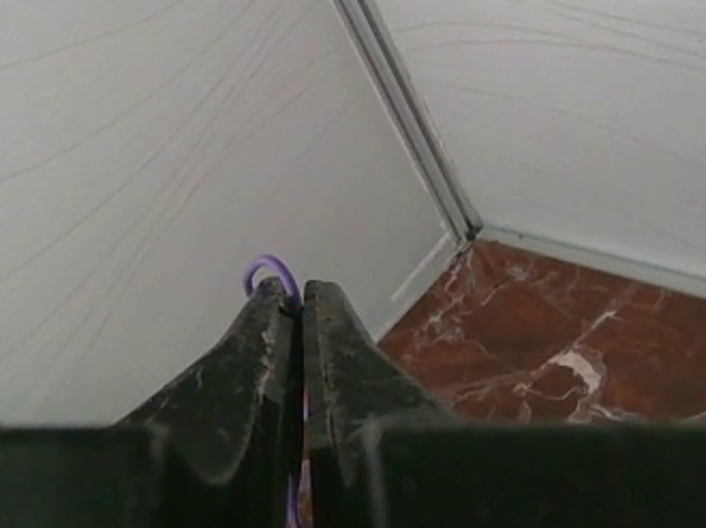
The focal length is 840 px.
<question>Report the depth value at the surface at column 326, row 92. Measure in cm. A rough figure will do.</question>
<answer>Seen from the camera, the surface at column 326, row 92 lies at a depth of 93 centimetres.</answer>
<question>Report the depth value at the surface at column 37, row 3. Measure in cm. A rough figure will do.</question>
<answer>Seen from the camera, the surface at column 37, row 3 lies at a depth of 71 centimetres.</answer>
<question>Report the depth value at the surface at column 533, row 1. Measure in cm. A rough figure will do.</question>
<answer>Seen from the camera, the surface at column 533, row 1 lies at a depth of 74 centimetres.</answer>
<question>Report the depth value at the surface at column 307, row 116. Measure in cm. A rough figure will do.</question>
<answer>Seen from the camera, the surface at column 307, row 116 lies at a depth of 93 centimetres.</answer>
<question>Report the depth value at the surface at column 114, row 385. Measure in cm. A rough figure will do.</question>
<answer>Seen from the camera, the surface at column 114, row 385 lies at a depth of 85 centimetres.</answer>
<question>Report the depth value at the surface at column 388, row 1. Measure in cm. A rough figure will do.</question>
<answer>Seen from the camera, the surface at column 388, row 1 lies at a depth of 89 centimetres.</answer>
